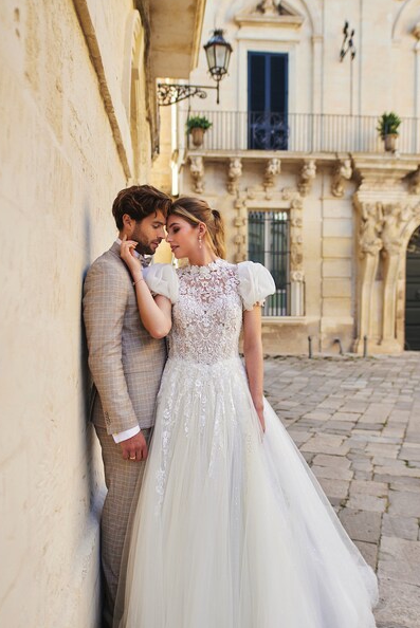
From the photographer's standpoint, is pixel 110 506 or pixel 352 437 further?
pixel 352 437

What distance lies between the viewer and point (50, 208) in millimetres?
1441

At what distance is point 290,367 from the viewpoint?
11.0 metres

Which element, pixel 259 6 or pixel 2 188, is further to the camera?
pixel 259 6

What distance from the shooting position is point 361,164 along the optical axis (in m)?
12.9

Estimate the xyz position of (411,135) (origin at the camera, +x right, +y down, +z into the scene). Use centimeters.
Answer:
(521, -460, 1375)

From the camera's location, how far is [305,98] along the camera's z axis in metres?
13.6

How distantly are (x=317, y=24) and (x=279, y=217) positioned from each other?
4839 millimetres

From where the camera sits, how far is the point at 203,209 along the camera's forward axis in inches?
86.6

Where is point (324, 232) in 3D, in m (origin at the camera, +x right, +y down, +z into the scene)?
(2.90, -2.06, 13.45)

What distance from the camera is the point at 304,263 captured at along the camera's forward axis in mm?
13394

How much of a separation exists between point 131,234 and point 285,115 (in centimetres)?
1247

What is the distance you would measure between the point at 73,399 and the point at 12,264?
30.0 inches

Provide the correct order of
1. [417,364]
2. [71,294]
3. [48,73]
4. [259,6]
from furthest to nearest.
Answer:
[259,6], [417,364], [71,294], [48,73]

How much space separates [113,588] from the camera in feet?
6.88

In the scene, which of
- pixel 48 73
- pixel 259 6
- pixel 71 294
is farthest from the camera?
pixel 259 6

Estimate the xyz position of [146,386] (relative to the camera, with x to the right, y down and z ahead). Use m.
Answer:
(-0.25, 0.29, 2.10)

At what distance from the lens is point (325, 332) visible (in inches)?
526

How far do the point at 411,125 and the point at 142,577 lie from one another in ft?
47.2

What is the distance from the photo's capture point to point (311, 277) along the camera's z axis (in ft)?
44.0

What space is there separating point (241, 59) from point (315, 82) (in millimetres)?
1935

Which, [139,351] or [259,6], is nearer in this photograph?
[139,351]

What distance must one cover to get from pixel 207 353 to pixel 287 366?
9279 mm
